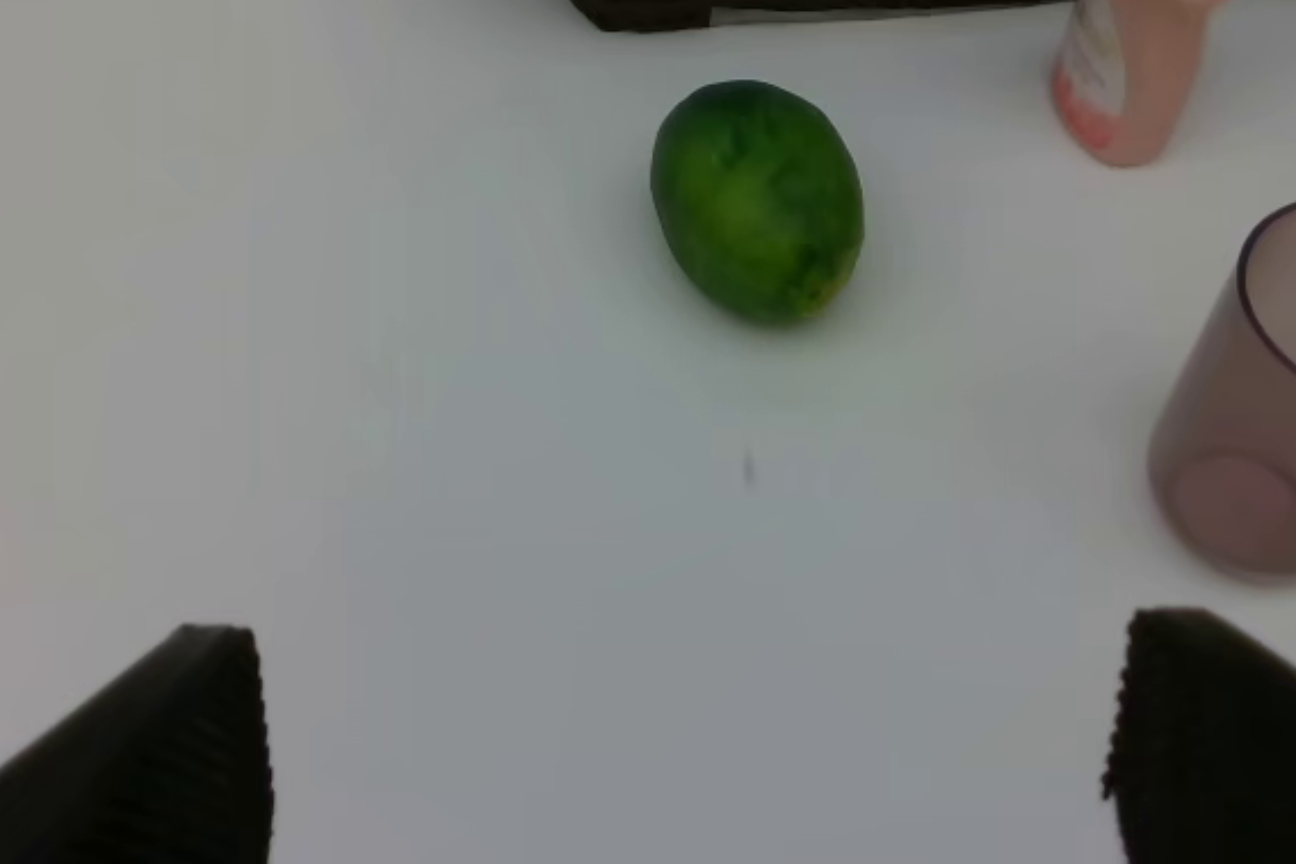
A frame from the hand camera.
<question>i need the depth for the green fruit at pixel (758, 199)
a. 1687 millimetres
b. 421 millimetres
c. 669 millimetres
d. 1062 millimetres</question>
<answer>b</answer>
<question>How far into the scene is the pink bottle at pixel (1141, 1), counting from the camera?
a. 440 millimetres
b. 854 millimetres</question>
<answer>a</answer>
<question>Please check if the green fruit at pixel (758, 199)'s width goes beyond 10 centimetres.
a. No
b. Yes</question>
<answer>a</answer>
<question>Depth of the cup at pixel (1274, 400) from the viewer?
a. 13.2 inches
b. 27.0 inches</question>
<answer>a</answer>
